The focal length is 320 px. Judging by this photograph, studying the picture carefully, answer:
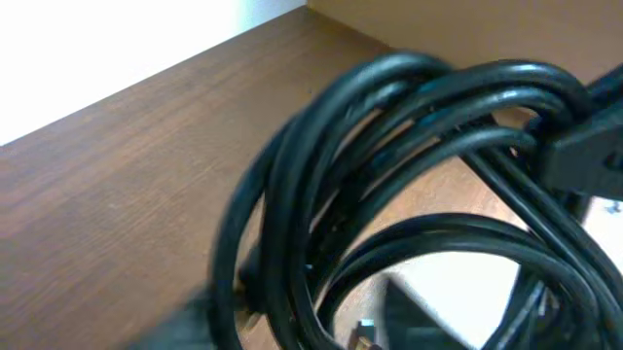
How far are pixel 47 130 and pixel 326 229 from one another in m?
0.563

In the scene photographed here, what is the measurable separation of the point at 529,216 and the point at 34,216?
509 millimetres

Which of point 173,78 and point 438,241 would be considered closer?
point 438,241

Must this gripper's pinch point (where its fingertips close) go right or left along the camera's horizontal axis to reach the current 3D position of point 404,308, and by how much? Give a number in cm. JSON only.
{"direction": "right", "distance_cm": 2.1}

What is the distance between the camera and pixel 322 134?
0.269 ft

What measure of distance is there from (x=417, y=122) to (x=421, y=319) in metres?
0.048

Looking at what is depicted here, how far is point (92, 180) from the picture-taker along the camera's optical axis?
0.434 m

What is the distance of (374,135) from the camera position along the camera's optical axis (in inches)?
3.36

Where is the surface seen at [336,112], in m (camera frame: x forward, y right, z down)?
(0.081, 0.006, -0.016)

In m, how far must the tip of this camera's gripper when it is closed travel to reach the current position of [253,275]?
0.018

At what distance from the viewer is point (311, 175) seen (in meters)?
0.083

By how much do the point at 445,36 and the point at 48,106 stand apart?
0.778 metres

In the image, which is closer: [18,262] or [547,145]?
[547,145]

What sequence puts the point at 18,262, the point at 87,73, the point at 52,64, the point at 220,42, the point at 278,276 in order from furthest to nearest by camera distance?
the point at 220,42
the point at 87,73
the point at 52,64
the point at 18,262
the point at 278,276

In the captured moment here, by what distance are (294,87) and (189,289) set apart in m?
0.420

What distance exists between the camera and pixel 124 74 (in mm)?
541

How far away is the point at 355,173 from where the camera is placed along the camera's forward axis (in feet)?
0.294

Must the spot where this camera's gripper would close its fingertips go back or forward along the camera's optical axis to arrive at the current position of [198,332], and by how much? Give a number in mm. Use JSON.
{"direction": "back", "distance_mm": 35}

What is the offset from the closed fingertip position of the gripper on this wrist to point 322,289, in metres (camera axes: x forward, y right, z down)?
(0.002, 0.004, 0.001)

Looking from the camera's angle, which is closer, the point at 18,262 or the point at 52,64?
the point at 18,262

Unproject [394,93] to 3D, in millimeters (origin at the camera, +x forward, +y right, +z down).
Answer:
(84, 22, -22)

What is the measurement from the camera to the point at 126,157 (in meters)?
0.467

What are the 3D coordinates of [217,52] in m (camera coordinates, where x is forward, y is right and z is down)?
(0.666, -0.200, -0.260)

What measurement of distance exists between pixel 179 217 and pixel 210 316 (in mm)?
387

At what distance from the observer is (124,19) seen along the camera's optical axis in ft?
1.614

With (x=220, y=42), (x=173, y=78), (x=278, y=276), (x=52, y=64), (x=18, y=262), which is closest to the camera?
(x=278, y=276)

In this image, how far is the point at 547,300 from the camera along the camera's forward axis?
0.374ft
